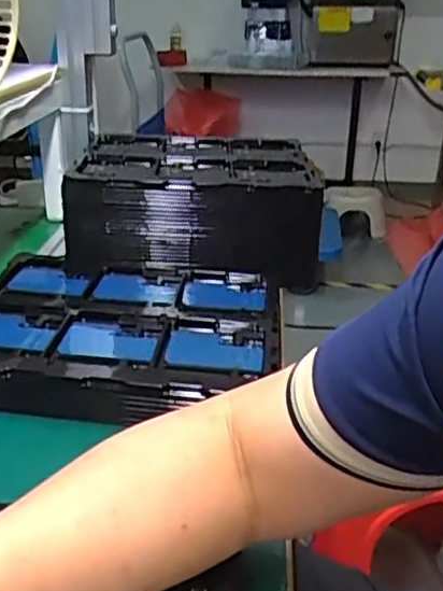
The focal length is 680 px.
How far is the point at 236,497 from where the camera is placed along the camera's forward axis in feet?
1.237

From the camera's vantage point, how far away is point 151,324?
67.4 centimetres

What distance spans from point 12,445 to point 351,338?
32.6 cm

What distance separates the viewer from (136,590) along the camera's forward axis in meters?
0.346

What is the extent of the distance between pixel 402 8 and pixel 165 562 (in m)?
2.602

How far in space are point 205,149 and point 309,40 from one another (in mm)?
1901

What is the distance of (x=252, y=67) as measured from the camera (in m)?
2.577

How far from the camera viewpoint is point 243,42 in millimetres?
2552

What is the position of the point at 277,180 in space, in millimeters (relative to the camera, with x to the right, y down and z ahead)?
(68, -139, 832)

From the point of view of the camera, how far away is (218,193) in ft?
2.639

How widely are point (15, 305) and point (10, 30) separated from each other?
0.271 m

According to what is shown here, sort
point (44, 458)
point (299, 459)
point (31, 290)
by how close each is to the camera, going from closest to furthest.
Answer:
1. point (299, 459)
2. point (44, 458)
3. point (31, 290)

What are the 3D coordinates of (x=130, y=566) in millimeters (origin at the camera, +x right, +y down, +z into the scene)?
(-45, 134, 333)

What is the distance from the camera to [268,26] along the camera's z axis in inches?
96.88

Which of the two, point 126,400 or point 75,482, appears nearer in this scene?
point 75,482

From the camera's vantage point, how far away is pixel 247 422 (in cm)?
38.3

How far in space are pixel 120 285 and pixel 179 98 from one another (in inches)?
73.75

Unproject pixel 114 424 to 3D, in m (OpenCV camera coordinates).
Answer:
(-0.092, 0.111, 0.584)

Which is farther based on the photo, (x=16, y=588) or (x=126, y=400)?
(x=126, y=400)

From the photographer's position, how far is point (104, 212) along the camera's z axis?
0.802 meters

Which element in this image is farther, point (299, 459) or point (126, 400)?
point (126, 400)

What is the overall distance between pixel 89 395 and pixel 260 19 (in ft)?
7.014

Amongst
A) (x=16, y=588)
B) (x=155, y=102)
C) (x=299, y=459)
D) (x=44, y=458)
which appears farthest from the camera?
(x=155, y=102)
